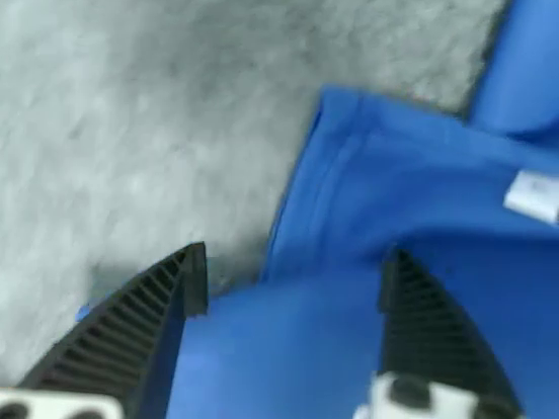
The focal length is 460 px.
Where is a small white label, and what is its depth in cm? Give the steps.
Position in the image: (533, 193)
Edges: (530, 215), (537, 173)
Apparent size = sqrt((537 - 530)^2 + (215 - 173)^2) = 43 px
Physical size ≈ 1.4 cm
Distance = focal length * physical size / apparent size = 460 * 1.4 / 43 = 15.0 cm
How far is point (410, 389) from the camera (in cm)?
7.5
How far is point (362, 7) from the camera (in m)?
0.155
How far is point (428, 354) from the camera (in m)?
0.086
